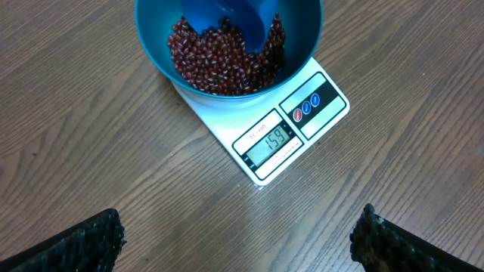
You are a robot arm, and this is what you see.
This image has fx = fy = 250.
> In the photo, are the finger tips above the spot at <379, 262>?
Yes.
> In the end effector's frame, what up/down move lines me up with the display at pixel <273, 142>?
Down 5.9 centimeters.
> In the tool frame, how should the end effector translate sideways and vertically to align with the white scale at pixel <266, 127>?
Right 2.7 centimeters / down 4.4 centimeters.
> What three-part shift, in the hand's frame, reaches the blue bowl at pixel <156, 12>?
Left 8.5 centimeters / up 7.7 centimeters / forward 19.9 centimeters.
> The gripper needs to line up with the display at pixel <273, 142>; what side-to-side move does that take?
Right 3.5 centimeters.
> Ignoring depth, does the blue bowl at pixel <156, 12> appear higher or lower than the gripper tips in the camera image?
Higher.
